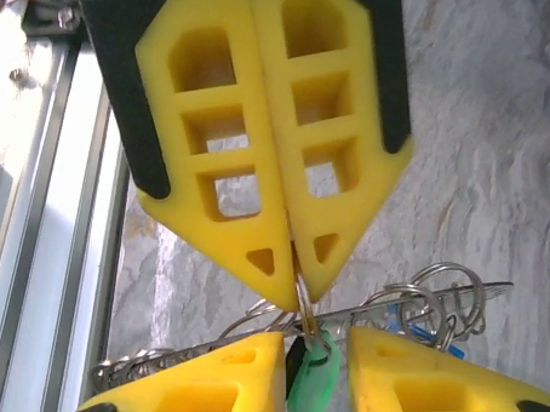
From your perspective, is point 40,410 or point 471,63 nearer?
point 40,410

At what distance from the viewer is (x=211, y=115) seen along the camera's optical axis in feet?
0.271

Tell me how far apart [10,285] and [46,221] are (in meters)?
0.039

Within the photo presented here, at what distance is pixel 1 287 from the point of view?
26.9 cm

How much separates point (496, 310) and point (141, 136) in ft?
0.713

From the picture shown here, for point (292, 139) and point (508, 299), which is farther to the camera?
point (508, 299)

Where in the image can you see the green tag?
(310,384)

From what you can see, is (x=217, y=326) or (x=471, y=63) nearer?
(x=217, y=326)

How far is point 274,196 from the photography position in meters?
0.085

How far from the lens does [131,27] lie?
2.93 inches

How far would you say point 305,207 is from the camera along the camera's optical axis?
0.284 feet

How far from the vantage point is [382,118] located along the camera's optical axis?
8.3 centimetres

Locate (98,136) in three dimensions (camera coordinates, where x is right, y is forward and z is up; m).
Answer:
(-0.109, 0.299, 0.044)

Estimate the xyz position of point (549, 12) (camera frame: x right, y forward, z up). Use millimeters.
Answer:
(188, 300, 132)

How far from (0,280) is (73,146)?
0.086 m

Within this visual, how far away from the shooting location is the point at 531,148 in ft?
0.876

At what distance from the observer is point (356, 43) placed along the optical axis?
78mm

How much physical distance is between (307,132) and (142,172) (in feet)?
0.095
